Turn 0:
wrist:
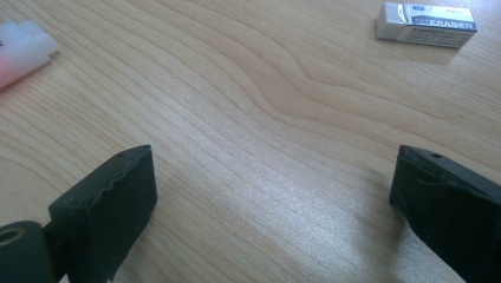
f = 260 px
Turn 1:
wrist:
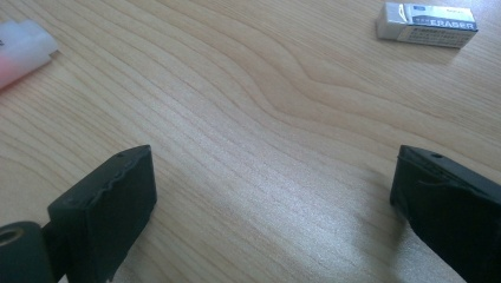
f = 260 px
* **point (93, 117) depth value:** 4.5 inches
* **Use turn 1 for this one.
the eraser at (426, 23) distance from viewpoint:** 5.0 inches
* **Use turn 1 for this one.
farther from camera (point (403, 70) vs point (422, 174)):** Point (403, 70)
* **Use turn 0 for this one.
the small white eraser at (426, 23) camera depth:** 5.0 inches
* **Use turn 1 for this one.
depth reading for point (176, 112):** 4.6 inches
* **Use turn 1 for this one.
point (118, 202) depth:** 2.6 inches
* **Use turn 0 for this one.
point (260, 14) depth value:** 5.8 inches
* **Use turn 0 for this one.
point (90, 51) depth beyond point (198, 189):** 1.3 inches
